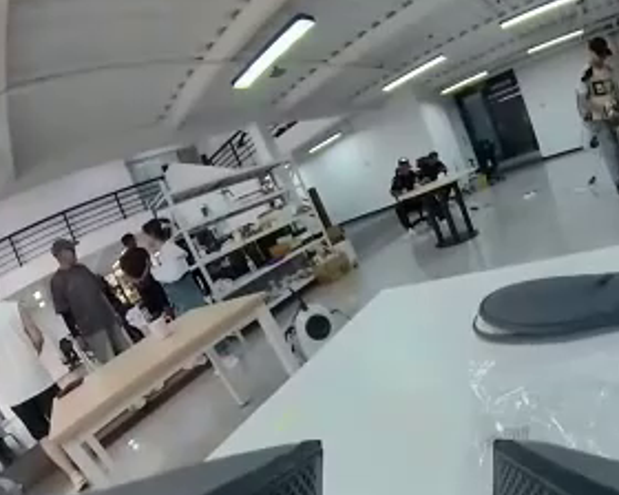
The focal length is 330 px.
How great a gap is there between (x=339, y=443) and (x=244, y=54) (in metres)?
4.136

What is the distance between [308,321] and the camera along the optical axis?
2308 millimetres

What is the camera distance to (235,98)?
4763 mm

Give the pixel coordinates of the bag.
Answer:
(584,401)

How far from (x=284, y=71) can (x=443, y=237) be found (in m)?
2.776

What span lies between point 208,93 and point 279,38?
167.3 cm

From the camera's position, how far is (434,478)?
21.6cm

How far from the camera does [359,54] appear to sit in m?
4.305

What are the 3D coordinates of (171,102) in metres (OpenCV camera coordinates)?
(-1.749, -1.774, 4.073)

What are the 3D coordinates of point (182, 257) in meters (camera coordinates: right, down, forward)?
(-1.162, 0.078, 3.102)

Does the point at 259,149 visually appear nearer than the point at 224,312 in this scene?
No

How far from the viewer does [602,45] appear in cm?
245.0

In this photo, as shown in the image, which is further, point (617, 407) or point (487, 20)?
point (487, 20)

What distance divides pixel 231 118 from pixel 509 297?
17.406 feet

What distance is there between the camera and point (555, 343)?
282mm

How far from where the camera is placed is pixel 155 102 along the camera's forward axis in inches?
153.62

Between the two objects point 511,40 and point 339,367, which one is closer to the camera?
point 339,367

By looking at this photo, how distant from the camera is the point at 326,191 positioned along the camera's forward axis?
6192mm
